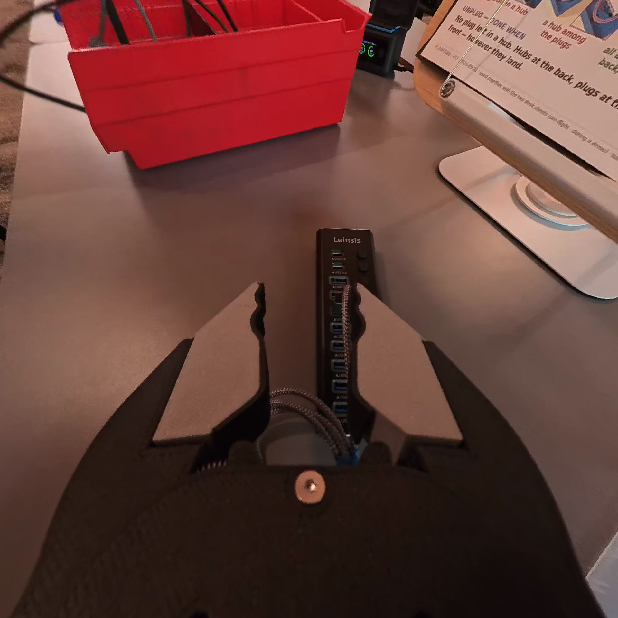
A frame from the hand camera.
the bin seen at column 214, row 90 or the black hub seen at column 346, row 254 farther away:
The bin.
pixel column 246, row 151 or the table seen at column 167, row 250 farther away:
Pixel column 246, row 151.
pixel column 463, row 267 or pixel column 331, row 258 farther away:
Pixel column 463, row 267.
pixel column 271, row 219 or pixel column 83, row 351 farther away:
Pixel column 271, row 219.
pixel column 153, row 318 depth from viewpoint:
0.21 metres.
distance from the black hub seen at column 346, row 254 to the bin seen at column 214, row 90:
0.21 metres.
the paper-covered stand seen at column 521, row 110 distance from viewpoint:
0.20 metres.
